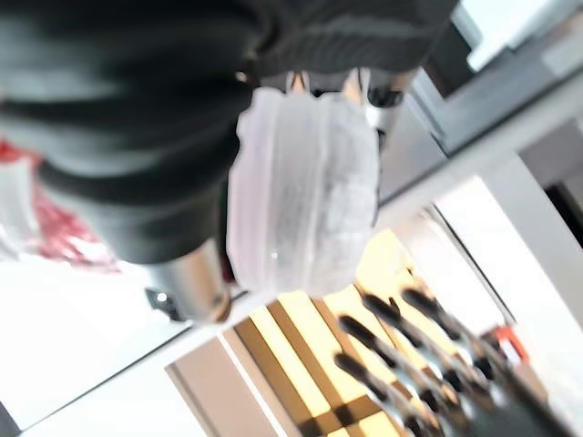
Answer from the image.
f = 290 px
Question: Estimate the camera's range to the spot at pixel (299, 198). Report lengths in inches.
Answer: 3.8 inches

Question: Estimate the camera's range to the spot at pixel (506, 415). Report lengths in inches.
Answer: 7.7 inches

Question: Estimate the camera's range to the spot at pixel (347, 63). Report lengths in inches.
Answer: 3.3 inches

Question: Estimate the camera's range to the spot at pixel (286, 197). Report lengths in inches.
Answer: 3.8 inches

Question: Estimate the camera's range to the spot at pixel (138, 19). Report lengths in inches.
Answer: 1.6 inches

